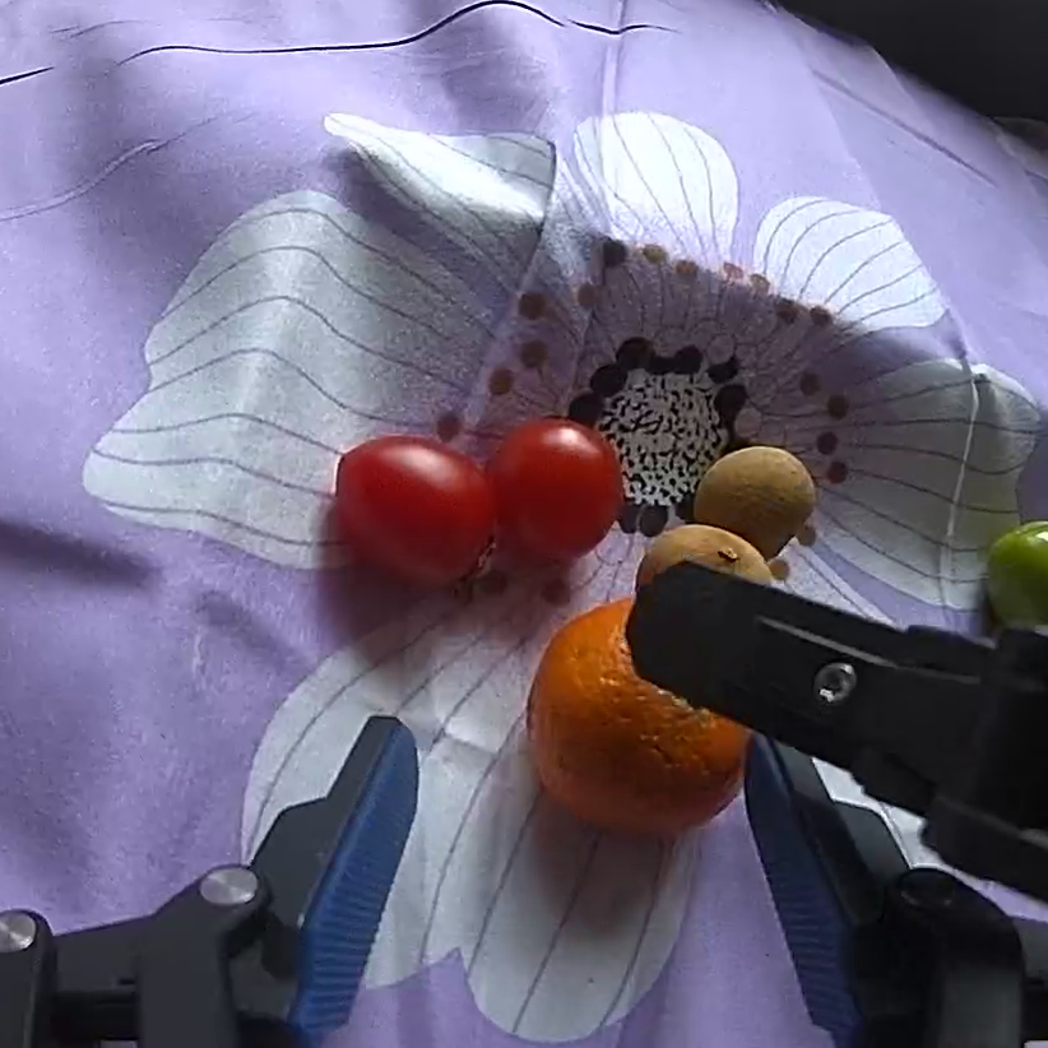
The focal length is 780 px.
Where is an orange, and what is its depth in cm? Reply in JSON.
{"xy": [643, 763], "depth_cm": 11.7}
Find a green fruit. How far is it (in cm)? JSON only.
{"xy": [1039, 566], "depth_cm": 18.6}
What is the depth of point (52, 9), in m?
0.18
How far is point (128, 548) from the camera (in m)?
0.10
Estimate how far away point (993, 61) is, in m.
0.42
